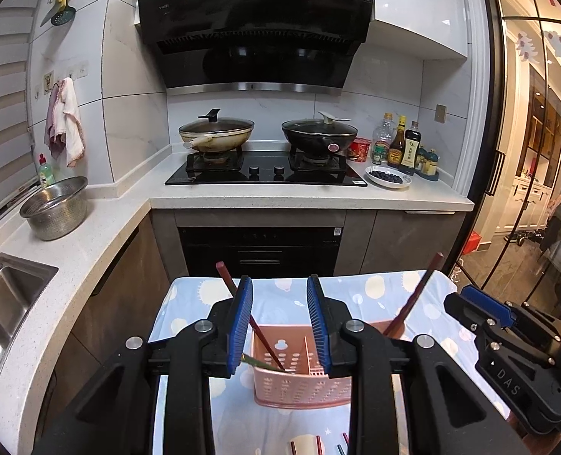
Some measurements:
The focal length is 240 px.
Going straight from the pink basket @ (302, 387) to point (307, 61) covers 115.4cm.
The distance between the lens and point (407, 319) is 41.8cm.
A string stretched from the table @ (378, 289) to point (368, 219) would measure 39.0cm.
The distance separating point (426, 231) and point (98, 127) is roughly 131.3cm.
